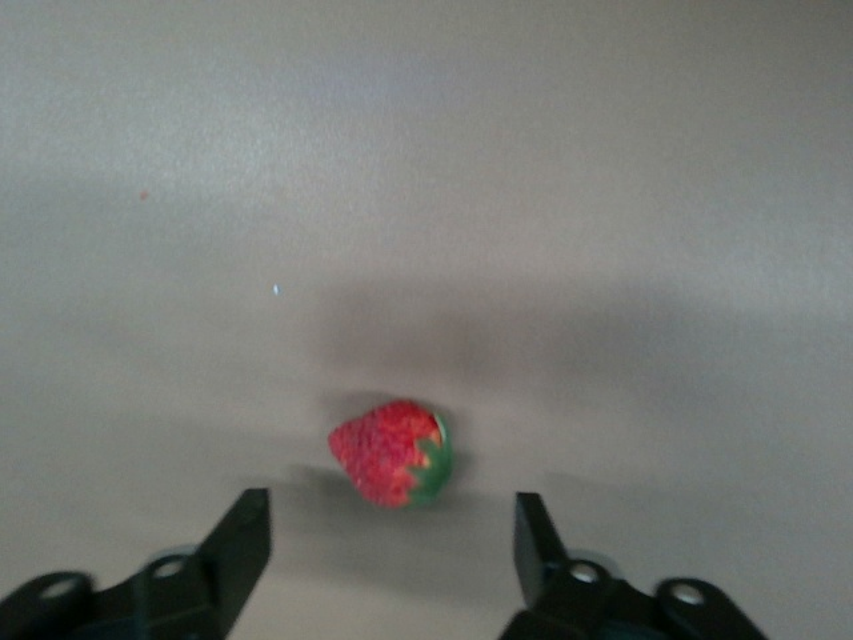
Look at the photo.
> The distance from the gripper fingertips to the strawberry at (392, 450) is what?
Around 25 mm.
